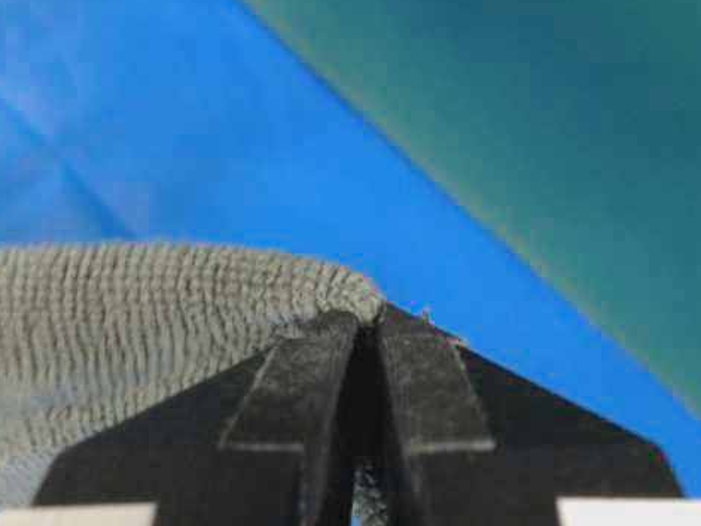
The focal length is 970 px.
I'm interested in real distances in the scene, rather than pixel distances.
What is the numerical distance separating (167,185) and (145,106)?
4.9 centimetres

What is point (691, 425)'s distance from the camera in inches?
16.39

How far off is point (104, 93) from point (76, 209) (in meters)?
0.069

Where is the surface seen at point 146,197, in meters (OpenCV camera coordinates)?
(-0.098, -0.032, 0.472)

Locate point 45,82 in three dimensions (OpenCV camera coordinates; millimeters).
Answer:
(-157, -92, 505)

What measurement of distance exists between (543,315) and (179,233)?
0.576ft

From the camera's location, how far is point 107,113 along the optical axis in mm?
495

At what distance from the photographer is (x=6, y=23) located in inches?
20.58

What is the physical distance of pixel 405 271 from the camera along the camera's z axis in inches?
17.82

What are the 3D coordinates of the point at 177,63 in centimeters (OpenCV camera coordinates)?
(-8.9, -10.3, 50.8)

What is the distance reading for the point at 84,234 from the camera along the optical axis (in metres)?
0.462

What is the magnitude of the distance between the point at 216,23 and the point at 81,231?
137 millimetres

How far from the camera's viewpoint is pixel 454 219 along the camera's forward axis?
0.461 metres

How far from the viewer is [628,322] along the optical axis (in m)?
0.405

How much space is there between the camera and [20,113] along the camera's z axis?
0.496 meters

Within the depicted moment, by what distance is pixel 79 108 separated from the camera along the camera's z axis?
49.7cm

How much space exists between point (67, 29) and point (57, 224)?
119mm

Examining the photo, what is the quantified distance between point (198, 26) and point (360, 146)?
0.376 ft
